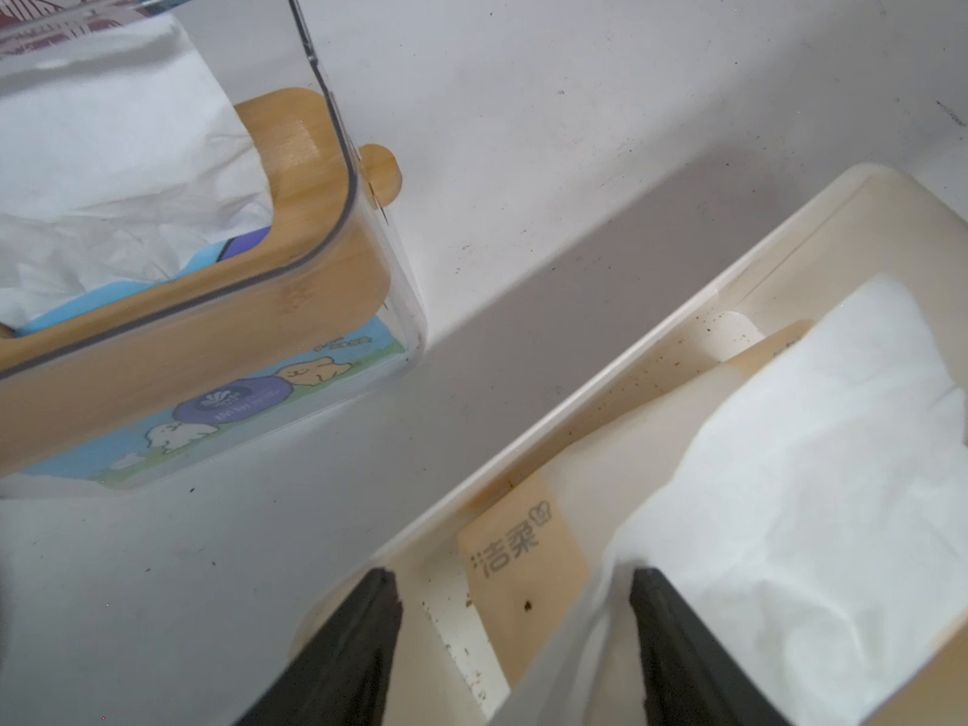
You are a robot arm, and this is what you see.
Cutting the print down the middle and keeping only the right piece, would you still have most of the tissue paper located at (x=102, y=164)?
No.
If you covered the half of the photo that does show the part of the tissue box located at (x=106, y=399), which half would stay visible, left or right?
Right.
